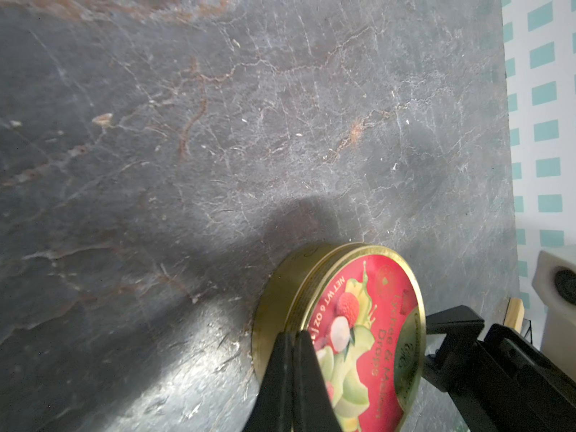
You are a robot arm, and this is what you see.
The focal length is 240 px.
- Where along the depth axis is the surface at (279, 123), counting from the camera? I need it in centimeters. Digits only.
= 14.1
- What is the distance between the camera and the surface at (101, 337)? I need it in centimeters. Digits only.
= 9.5
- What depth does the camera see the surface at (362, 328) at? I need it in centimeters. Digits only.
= 12.1
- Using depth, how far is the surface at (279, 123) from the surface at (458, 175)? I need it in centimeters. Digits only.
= 25.6
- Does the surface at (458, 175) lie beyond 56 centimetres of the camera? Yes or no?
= No
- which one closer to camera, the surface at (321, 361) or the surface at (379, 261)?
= surface at (321, 361)
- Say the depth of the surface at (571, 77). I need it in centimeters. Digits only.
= 38.3
